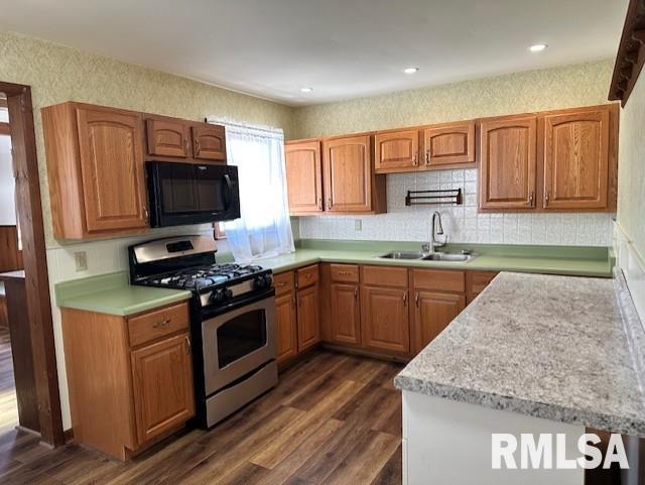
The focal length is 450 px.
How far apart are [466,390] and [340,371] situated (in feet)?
8.65

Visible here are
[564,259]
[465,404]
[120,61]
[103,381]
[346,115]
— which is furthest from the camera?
[346,115]

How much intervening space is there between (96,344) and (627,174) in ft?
9.31

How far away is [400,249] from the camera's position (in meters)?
4.21

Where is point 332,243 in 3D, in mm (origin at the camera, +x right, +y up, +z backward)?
(99, -10, -4625)

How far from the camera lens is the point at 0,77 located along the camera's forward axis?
2.38 m

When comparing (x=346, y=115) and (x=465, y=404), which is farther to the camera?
(x=346, y=115)

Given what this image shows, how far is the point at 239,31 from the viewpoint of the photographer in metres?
2.48

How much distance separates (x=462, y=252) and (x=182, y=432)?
2614mm

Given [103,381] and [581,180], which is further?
[581,180]

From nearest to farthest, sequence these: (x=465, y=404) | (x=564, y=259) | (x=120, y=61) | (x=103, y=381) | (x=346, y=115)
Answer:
(x=465, y=404) → (x=103, y=381) → (x=120, y=61) → (x=564, y=259) → (x=346, y=115)

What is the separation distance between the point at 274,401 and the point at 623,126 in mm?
2745

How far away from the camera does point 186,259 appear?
3287 mm

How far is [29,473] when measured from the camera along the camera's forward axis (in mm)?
2391

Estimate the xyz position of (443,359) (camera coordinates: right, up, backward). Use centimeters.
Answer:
(36, -34, -131)

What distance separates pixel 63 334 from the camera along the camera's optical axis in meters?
2.64

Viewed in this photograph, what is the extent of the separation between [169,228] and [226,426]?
1434mm

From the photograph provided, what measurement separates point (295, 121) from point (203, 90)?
1283mm

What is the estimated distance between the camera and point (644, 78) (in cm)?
137

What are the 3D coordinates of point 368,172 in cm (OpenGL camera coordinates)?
(41, 61, -395)

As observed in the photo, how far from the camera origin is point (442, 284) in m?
3.46

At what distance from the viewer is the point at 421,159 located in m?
3.71
